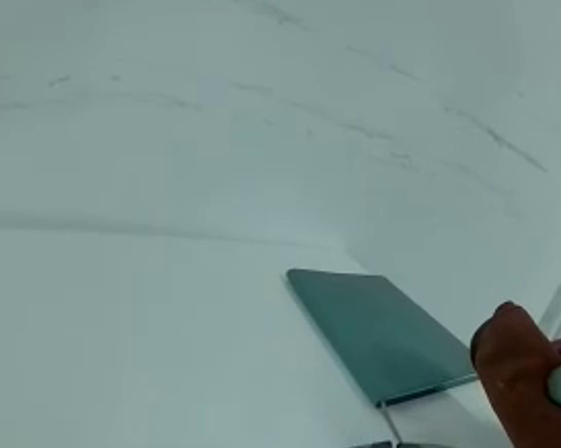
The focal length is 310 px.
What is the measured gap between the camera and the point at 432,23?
0.46 meters

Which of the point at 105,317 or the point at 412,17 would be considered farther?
the point at 412,17

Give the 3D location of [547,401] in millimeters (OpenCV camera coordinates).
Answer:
(153, 102, 116)

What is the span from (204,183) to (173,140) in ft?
0.23

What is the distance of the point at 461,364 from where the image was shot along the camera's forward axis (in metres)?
0.25

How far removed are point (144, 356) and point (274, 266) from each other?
22.3cm

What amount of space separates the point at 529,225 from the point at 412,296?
1.407 ft

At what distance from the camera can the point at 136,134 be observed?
41.9 cm

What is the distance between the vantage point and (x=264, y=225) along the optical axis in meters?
0.50

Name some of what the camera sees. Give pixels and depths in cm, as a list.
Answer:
- cloth [541,405]: 11.7 cm
- notebook [377,336]: 28.2 cm

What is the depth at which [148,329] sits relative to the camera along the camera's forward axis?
0.26 metres

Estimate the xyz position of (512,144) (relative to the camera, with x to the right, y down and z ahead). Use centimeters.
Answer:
(49.7, -21.0, 58.0)

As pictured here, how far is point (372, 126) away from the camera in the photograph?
0.50 meters

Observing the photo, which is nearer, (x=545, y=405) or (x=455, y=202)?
(x=545, y=405)

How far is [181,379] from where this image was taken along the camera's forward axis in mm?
216

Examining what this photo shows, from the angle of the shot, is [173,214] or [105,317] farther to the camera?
[173,214]

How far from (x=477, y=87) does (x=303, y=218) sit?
42.0cm

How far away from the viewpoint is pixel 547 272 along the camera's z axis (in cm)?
79.9
